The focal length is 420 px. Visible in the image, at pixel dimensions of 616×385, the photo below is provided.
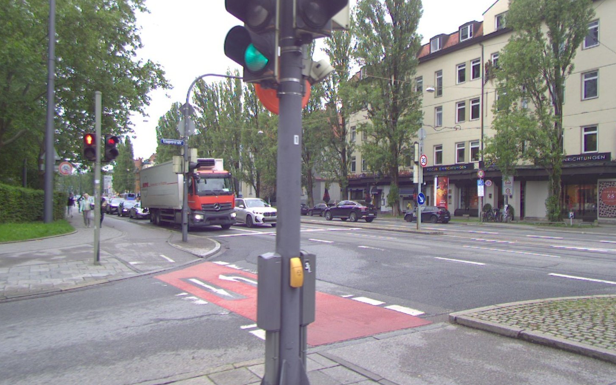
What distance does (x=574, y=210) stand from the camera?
3719 cm

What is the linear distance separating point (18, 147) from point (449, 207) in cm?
4544

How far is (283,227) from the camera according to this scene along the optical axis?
2.77 meters

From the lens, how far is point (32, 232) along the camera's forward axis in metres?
13.4

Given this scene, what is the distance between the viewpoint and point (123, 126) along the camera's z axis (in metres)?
38.3

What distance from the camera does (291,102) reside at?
9.27 feet

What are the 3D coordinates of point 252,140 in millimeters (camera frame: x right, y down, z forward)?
(-8949, -7981, 66118)

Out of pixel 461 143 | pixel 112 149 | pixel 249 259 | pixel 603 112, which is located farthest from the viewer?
pixel 461 143

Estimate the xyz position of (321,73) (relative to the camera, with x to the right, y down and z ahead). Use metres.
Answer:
(0.08, -0.75, 2.76)

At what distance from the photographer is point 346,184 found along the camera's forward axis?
62566 mm

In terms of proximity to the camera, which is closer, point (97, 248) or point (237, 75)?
point (237, 75)

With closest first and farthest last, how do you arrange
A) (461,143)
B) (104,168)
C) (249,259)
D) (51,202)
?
(249,259) < (51,202) < (104,168) < (461,143)

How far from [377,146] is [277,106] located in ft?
145

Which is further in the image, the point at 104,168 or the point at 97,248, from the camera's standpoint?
the point at 104,168

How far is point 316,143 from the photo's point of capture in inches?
2427

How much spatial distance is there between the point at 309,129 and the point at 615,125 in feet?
98.0

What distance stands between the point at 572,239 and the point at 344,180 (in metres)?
36.7

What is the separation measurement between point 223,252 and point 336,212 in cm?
2206

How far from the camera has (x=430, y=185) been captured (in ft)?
165

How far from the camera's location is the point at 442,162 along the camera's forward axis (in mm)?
47318

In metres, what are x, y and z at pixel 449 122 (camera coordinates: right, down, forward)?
(15.71, -7.46, 47.88)

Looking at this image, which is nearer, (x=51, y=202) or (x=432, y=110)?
(x=51, y=202)

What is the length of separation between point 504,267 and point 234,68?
882cm
